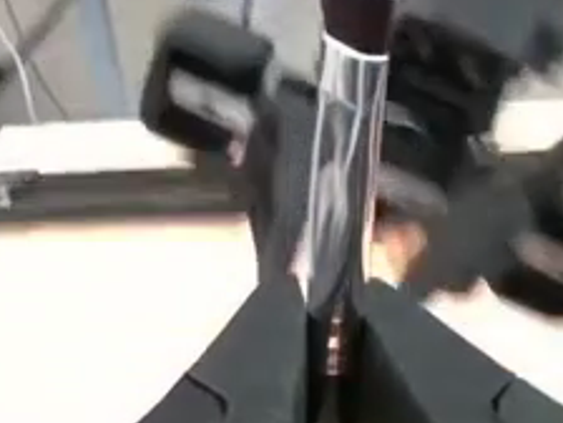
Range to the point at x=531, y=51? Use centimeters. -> I'd say 25.2cm.
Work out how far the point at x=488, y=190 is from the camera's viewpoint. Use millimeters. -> The point at x=488, y=190 sits about 281mm away.
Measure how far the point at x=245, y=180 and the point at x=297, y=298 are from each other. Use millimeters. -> Around 205mm.
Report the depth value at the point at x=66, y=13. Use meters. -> About 3.625m from the camera.
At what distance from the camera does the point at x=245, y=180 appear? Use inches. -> About 11.8in from the camera.
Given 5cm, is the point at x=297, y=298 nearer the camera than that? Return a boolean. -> False
